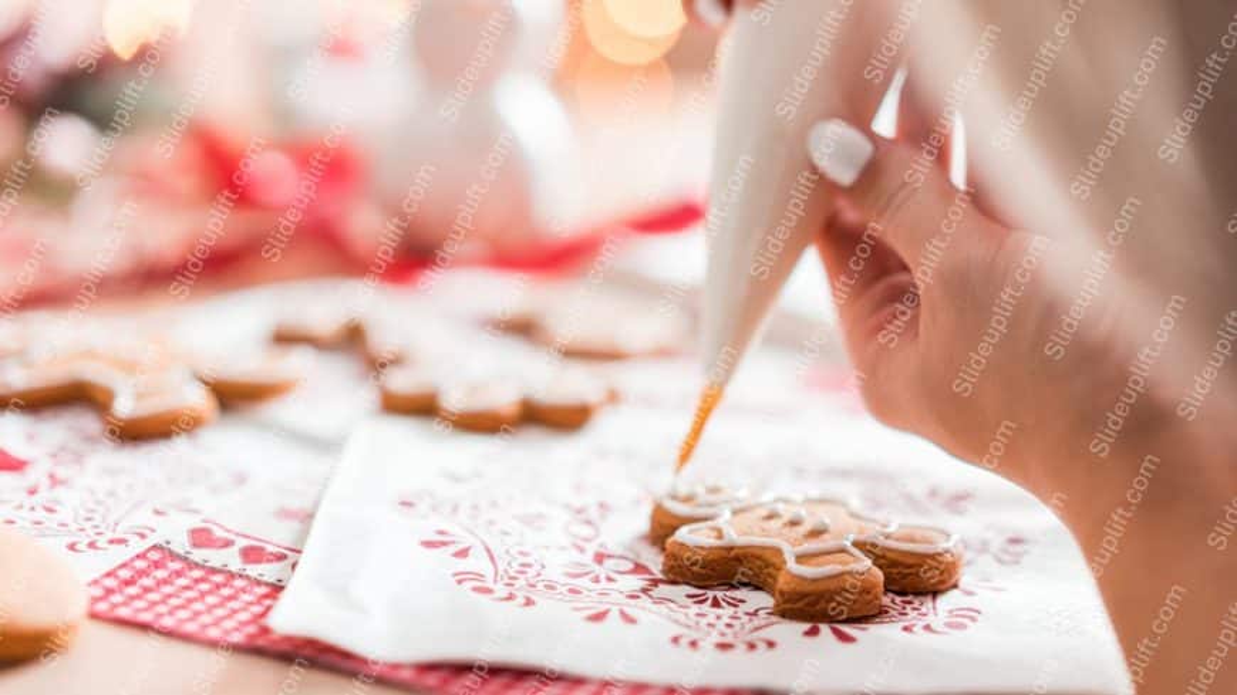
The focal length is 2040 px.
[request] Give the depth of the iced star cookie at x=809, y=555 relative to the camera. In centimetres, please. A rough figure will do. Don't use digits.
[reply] forty-five centimetres
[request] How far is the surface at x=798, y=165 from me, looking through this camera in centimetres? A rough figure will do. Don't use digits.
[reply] forty-four centimetres
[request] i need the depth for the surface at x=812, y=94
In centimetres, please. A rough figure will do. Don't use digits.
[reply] forty-three centimetres
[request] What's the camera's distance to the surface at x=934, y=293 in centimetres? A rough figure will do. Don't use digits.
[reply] forty-three centimetres
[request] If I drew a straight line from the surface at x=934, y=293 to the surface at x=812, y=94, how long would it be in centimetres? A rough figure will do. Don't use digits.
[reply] five centimetres
